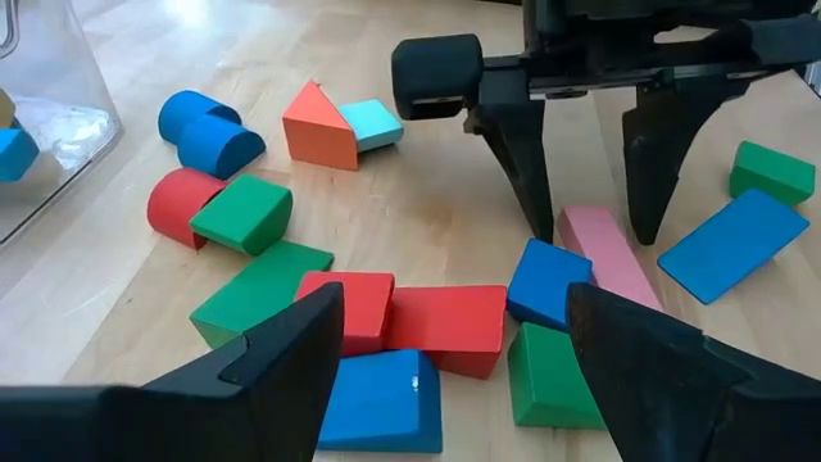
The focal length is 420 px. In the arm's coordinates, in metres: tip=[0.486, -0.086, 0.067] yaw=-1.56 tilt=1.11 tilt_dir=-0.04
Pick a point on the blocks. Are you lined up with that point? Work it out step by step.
Blocks: pixel (441, 326)
Spot straight below the gripper: (431, 385)
Gap right in the picture ≈ 0.005 m
Gap up in the picture ≈ 0.023 m
Picture right, in the arm's axes = (cos(yaw), sin(yaw)) = (cos(-1.56), sin(-1.56)) = (0.011, -1.000)
Picture up, in the arm's axes = (-sin(yaw), cos(yaw)) = (1.000, 0.011)
Move = gap right × picture right + gap up × picture up = 0.005 × (0.011, -1.000) + 0.023 × (1.000, 0.011) = (0.023, -0.005) m
Target = tip + move = (0.486, -0.086) + (0.023, -0.005) = (0.509, -0.091) m
Length of the move = √(0.023² + (-0.005)²) = 0.024 m
Lined up (within 0.02 m)? 0.024 ≥ 0.02, so no
